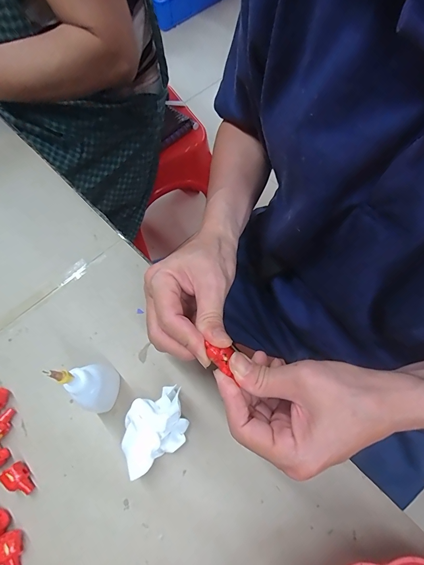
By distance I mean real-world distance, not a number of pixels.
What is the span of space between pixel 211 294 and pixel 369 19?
0.179m

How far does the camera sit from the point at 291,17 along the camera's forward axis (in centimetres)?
20.0

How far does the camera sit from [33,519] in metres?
0.233

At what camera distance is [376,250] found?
0.227 m

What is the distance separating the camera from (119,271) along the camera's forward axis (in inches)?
12.67

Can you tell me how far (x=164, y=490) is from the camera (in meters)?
0.238

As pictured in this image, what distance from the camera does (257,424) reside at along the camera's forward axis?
19.5cm

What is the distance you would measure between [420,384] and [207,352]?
5.35 inches

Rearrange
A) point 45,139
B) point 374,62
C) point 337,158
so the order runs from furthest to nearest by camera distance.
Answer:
point 45,139 → point 337,158 → point 374,62

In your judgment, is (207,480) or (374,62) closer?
(374,62)

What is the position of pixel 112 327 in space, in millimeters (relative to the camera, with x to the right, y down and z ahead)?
(-94, 42, 297)

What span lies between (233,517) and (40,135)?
62.1 centimetres

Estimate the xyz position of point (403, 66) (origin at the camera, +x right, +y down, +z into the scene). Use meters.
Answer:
(0.094, -0.106, 0.156)

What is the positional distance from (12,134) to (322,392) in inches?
18.49

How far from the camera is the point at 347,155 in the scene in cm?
20.1

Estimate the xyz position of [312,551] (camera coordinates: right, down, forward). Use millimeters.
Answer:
(69, 185, 218)

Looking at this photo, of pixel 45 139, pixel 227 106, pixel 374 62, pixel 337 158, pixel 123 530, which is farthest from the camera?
pixel 45 139

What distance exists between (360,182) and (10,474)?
1.062 ft

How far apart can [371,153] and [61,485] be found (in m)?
0.318

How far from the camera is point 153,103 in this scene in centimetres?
58.7

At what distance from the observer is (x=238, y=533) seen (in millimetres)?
224

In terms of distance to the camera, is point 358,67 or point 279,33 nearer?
point 358,67

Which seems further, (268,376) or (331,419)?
(268,376)
